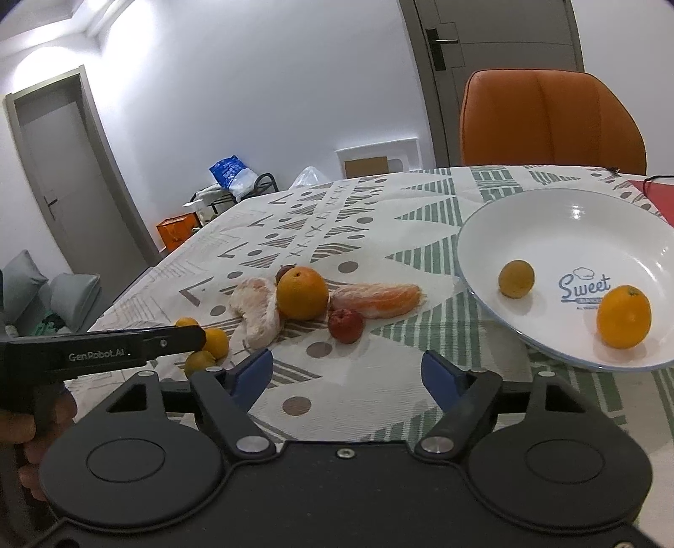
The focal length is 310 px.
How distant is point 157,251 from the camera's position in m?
2.499

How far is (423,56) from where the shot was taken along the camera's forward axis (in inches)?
48.93

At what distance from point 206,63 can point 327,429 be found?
2.172 m

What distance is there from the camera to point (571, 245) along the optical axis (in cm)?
22.0

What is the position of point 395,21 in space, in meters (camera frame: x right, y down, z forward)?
(0.243, -1.272, 1.162)

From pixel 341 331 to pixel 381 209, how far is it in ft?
0.686

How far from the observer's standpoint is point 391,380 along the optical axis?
0.180 meters

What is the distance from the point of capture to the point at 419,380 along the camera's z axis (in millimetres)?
174

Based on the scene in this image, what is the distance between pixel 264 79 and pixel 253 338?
5.946 ft

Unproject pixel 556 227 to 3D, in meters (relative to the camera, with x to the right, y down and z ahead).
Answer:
(0.187, -0.045, 0.232)

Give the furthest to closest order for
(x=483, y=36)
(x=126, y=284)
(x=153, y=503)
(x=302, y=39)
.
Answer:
(x=126, y=284)
(x=302, y=39)
(x=483, y=36)
(x=153, y=503)

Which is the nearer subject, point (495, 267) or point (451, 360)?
point (451, 360)

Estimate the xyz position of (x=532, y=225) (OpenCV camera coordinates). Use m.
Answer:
(0.163, -0.046, 0.238)

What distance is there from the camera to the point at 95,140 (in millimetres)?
1809

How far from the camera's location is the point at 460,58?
119.2cm

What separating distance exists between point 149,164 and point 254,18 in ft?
4.899

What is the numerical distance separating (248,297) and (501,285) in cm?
20.6

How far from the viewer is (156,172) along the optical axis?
214.5 cm

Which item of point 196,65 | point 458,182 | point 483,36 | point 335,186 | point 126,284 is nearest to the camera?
point 458,182

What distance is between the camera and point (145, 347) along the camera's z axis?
5.97 inches

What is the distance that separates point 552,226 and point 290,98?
173.2 centimetres

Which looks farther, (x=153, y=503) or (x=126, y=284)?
(x=126, y=284)

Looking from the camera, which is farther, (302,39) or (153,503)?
(302,39)
